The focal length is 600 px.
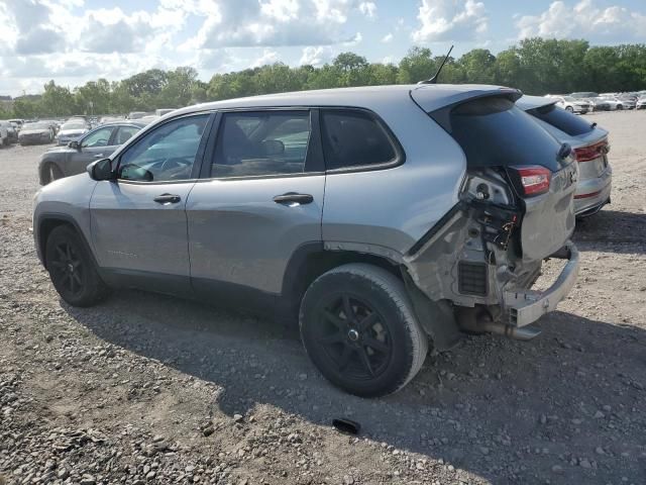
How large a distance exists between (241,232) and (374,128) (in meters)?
1.15

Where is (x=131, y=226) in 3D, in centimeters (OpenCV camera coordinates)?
(-152, -12, 478)

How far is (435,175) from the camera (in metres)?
3.36

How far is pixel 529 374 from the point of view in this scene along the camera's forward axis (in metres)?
4.02

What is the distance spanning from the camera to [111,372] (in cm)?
434

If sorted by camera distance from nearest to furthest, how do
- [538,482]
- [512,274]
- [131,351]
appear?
[538,482] → [512,274] → [131,351]

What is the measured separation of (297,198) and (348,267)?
1.79ft

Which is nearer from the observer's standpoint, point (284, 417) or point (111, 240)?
point (284, 417)

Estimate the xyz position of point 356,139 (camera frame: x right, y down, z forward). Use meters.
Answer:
(0.21, -0.64, 3.77)

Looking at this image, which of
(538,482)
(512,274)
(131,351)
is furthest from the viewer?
(131,351)

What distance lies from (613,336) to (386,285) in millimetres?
2092

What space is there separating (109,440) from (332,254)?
5.64 feet

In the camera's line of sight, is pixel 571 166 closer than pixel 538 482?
No

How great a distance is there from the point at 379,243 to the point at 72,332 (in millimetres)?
2950

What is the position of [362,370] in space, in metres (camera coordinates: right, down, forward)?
(0.25, 0.80, 3.76)

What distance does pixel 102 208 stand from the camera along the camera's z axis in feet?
16.3

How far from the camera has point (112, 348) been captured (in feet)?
15.5

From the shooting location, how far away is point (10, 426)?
144 inches

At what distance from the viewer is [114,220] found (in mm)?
4906

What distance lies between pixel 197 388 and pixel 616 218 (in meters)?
6.37

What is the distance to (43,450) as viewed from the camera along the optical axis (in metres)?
3.41

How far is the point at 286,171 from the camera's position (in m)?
4.00

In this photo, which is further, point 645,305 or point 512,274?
point 645,305
